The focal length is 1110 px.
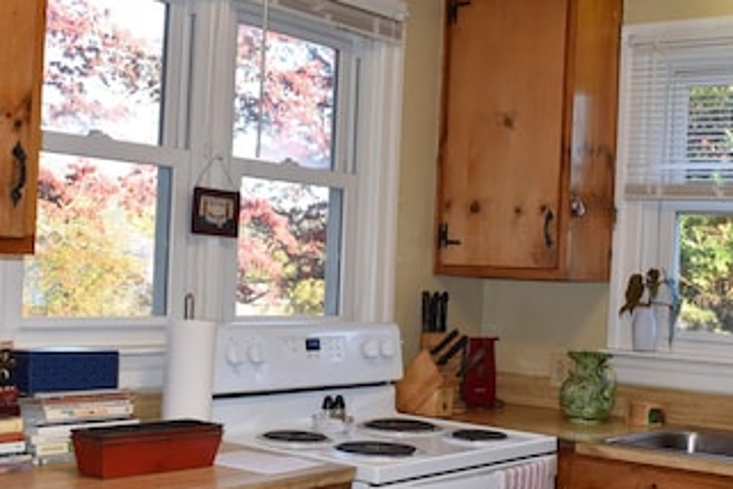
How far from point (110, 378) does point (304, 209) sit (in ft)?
3.60

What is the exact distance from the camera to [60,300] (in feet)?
9.12

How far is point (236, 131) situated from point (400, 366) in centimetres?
87

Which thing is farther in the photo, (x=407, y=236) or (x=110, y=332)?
(x=407, y=236)

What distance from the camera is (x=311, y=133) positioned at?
345 cm

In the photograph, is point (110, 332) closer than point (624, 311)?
Yes

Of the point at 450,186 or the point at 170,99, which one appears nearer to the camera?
the point at 170,99

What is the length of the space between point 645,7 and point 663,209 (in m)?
0.67

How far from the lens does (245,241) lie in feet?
10.6

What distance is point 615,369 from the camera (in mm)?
3608

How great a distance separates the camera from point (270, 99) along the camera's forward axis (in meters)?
3.31

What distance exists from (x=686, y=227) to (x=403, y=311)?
0.97 metres

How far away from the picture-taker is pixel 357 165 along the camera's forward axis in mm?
3580

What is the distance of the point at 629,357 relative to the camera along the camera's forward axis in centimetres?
357

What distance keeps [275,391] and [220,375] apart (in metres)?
0.21

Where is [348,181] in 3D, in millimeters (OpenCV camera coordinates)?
(-55, -198, 3541)

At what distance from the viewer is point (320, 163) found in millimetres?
3488

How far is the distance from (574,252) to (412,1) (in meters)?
0.99

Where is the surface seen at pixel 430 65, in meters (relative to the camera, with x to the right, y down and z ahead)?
(0.22, -0.60, 3.75)

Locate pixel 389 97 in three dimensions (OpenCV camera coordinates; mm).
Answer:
(77, -473, 3602)

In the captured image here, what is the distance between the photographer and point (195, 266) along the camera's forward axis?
10.0 feet
